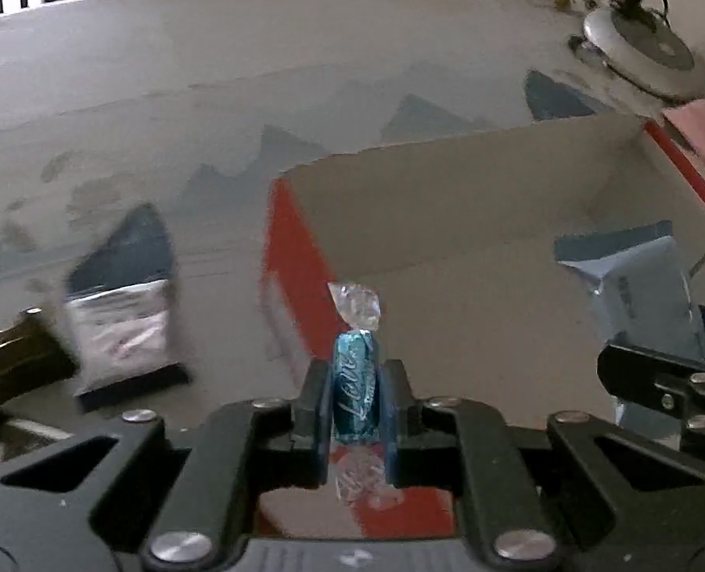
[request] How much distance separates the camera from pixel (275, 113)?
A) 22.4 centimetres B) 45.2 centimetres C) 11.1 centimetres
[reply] B)
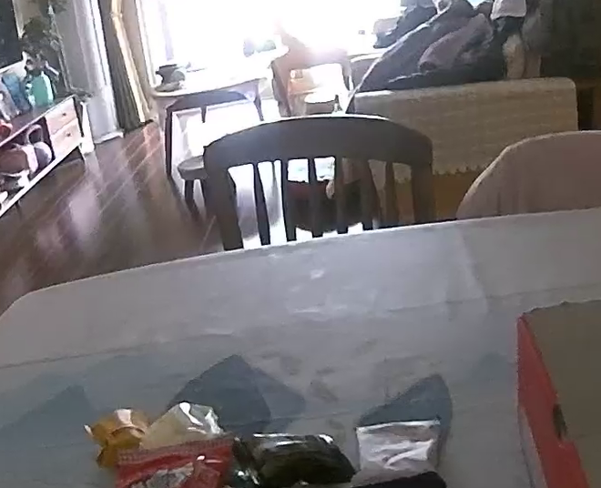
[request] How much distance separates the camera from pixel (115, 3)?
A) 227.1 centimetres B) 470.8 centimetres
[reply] B)
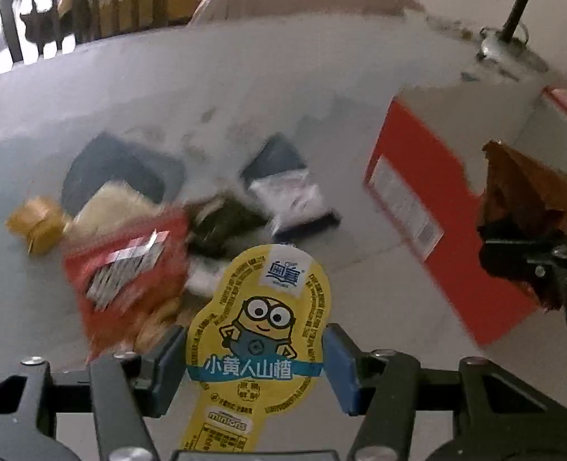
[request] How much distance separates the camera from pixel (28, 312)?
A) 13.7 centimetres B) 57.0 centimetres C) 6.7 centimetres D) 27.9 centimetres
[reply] D)
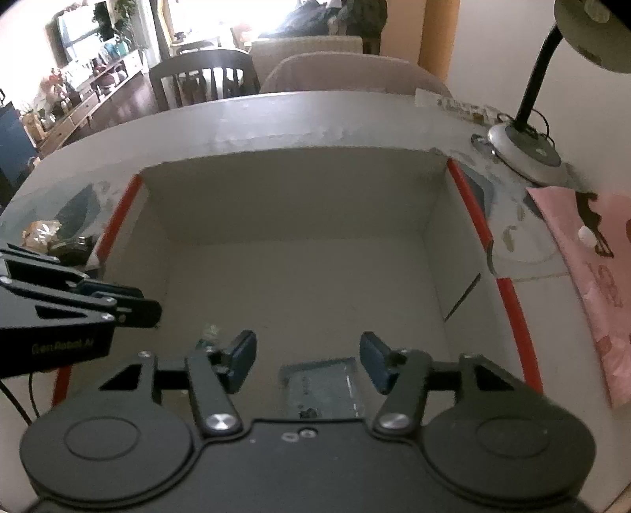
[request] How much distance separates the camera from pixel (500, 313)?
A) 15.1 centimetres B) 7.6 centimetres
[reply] A)
